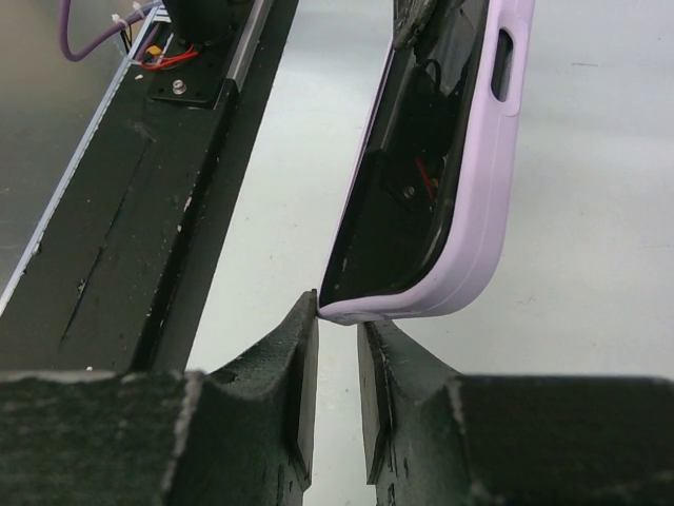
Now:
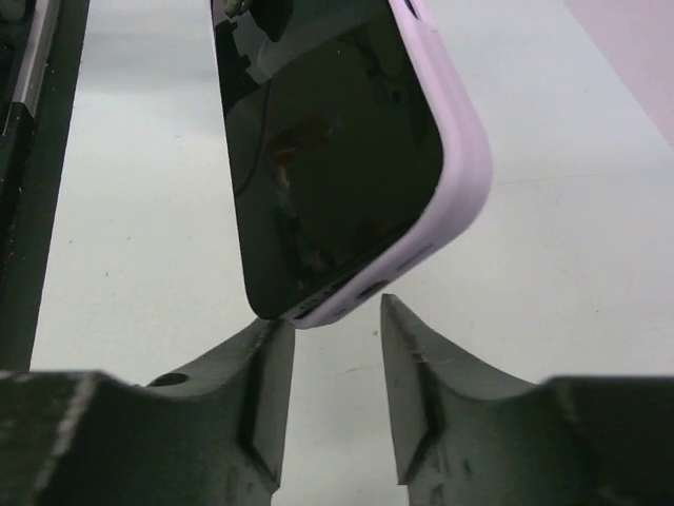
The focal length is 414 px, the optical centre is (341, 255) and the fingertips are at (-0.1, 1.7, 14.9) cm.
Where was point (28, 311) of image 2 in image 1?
[204, 279]
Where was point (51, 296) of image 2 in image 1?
[223, 269]
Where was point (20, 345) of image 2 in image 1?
[192, 312]
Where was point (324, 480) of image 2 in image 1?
out of view
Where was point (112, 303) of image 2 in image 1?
[269, 285]
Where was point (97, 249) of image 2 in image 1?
[267, 230]
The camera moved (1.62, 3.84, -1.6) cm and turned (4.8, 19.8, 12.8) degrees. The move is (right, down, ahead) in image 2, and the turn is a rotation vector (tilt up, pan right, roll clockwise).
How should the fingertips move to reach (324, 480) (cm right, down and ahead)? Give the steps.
Same point in image 1: out of view, so can't triangulate
Estimated depth ≈ 26.8 cm
Right of the camera = (x − centre x) × depth ÷ focal length = (324 − 341) × 26.8 ÷ 414 = -1.1 cm
Down from the camera = (y − centre y) × depth ÷ focal length = (480 − 255) × 26.8 ÷ 414 = 14.6 cm
From the fingertips = (right, down, depth) − fingertips = (-1.1, 14.6, 26.8) − (-0.1, 1.7, 14.9) = (-1.0, 12.9, 11.9) cm
Would the fingertips close on that exact spot? no
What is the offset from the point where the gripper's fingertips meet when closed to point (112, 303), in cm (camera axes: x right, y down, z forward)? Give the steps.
Same point in image 1: (269, 285)
Lens distortion: small
Corrected for the turn = (269, 285) rotated by (-4.8, -19.8, -12.8) degrees = (119, 362)
Parallax in y = 362 − 303 = 59 px
Pixels from centre = 362 − 255 = 107 px
Depth = (focal length × move down − pixels from centre × move ahead) ÷ parallax = (414 × 3.84 − 107 × (-1.6)) ÷ 59 = (1589.76 − (-171.2)) ÷ 59 = 1760.96 ÷ 59 = 29.8 cm
Right of the camera ≈ -16.7 cm
Down from the camera ≈ 3.5 cm
From the fingertips = (right, down, depth) − fingertips = (-16.7, 3.5, 29.8) − (-0.1, 1.7, 14.9) = (-16.6, 1.8, 14.9) cm
Would the fingertips close on that exact spot? no
